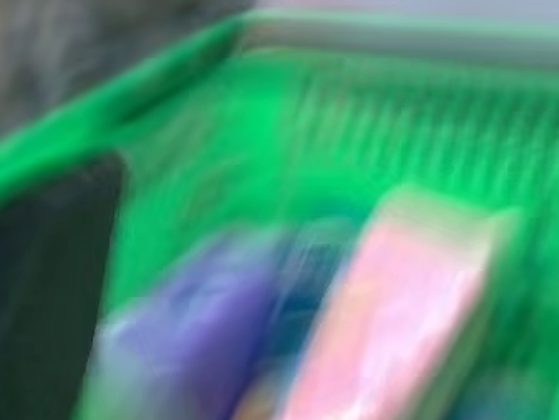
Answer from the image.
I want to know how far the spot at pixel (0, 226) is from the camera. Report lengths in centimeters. 7.5 centimeters.
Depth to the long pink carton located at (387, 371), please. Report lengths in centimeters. 19.2 centimeters.
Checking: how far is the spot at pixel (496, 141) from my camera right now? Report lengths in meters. 0.289 meters.
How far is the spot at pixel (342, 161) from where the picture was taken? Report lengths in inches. 12.9 inches.
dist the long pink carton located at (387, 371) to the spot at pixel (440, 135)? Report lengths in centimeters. 14.5 centimeters.
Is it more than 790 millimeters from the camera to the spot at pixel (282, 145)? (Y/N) N.
